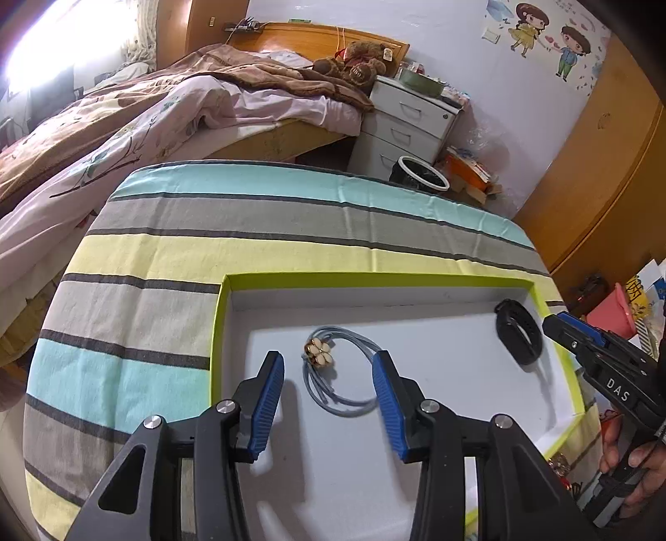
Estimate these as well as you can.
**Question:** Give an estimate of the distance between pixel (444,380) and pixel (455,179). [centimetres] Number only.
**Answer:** 135.6

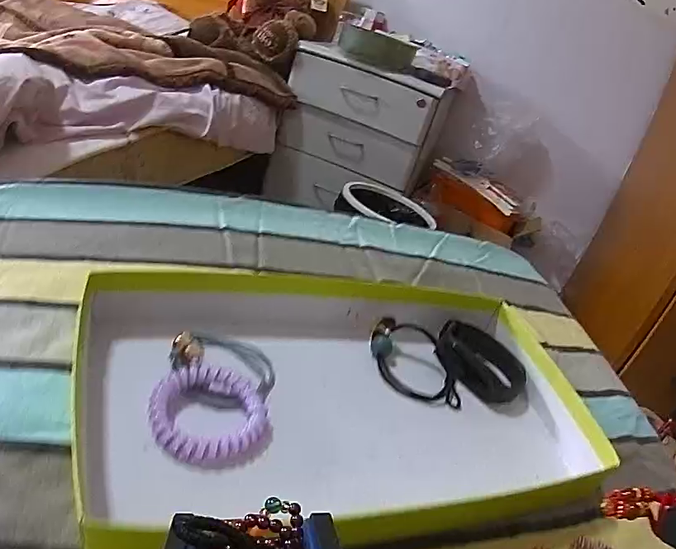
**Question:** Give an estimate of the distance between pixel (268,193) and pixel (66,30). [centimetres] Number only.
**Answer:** 76.5

